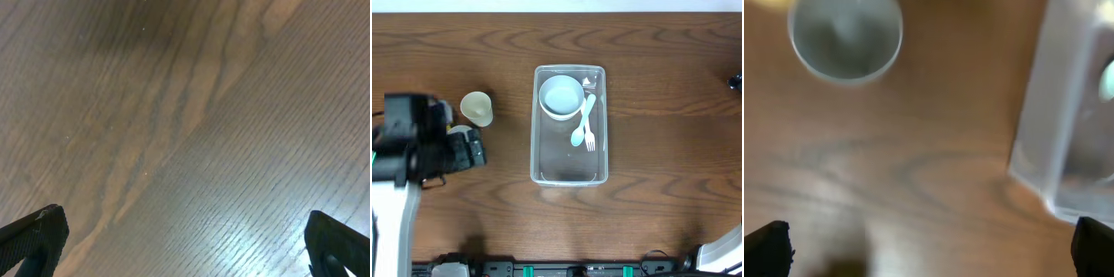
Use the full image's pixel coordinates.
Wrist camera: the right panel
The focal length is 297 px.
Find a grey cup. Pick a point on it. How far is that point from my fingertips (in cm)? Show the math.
Where the fingertips would meet: at (923, 234), depth ≈ 9.5 cm
Grey cup: at (844, 35), depth ≈ 28.2 cm
Forward = object depth − fingertip depth = 28.2 − 9.5 = 18.7 cm
Right of the fingertips ≈ -7.7 cm
Down from the fingertips ≈ -12.4 cm
Distance = √(forward² + right² + down²) = √(18.7² + (-7.7)² + (-12.4)²) = 23.7 cm
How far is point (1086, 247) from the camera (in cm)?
8.1
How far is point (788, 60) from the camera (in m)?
0.28
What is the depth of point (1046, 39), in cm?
32.2
